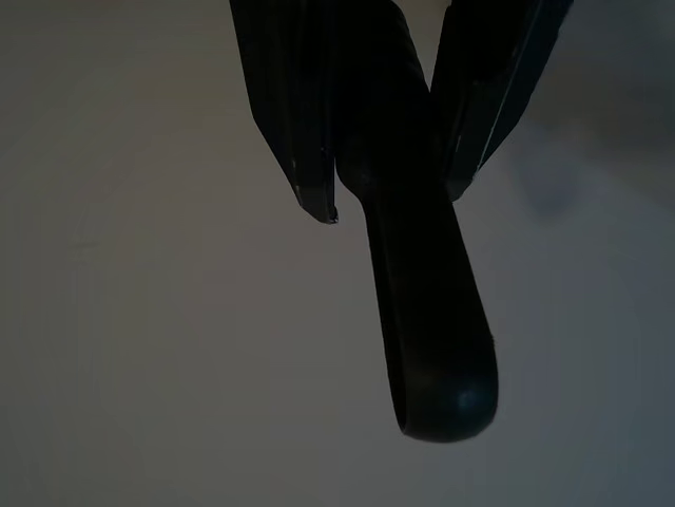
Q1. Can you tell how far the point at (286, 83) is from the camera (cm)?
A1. around 6.2 cm

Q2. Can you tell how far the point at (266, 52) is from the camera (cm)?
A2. around 6.0 cm

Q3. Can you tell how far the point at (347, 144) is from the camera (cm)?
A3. around 7.3 cm

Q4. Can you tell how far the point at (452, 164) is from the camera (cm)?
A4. around 7.7 cm

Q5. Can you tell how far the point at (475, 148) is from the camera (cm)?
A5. around 7.4 cm

